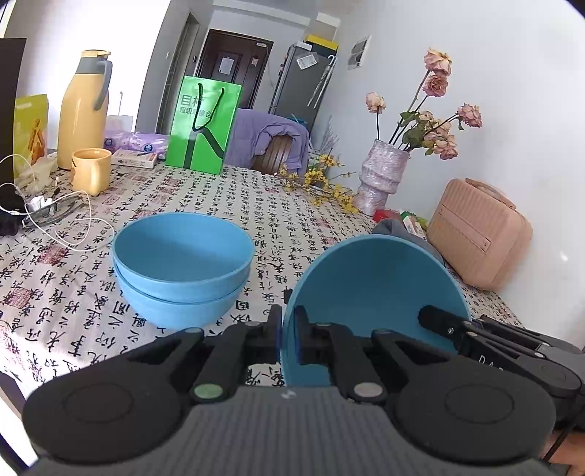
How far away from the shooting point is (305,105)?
2973mm

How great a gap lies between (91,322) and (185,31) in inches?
165.51

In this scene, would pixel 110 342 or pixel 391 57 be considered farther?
pixel 391 57

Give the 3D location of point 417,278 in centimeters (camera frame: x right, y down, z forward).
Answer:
(9.9, 2.7, 19.5)

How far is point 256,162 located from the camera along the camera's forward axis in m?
1.37

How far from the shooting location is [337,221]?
2.328ft

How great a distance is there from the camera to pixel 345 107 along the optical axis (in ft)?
7.27

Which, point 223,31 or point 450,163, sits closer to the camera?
point 450,163

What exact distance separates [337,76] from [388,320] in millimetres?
3027

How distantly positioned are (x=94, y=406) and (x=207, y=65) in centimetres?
522.5

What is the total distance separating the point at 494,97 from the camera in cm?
68.6

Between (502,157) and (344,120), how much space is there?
171.0 cm

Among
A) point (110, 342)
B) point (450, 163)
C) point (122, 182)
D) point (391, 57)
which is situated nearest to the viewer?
point (110, 342)

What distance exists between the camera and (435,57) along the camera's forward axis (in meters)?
0.49

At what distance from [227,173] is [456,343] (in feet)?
2.51

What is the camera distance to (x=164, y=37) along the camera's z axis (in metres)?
2.10

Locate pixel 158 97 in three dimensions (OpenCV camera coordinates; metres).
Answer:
(-1.630, -1.823, 2.772)

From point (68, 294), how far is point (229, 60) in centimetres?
502.6

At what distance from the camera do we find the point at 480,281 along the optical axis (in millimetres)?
574

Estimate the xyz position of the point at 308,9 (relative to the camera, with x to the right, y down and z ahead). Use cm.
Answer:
(28.8, -347.0, 292.9)

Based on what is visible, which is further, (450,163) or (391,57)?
(391,57)

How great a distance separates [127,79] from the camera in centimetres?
208.0

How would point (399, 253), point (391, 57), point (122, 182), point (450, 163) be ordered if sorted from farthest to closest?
1. point (391, 57)
2. point (450, 163)
3. point (122, 182)
4. point (399, 253)
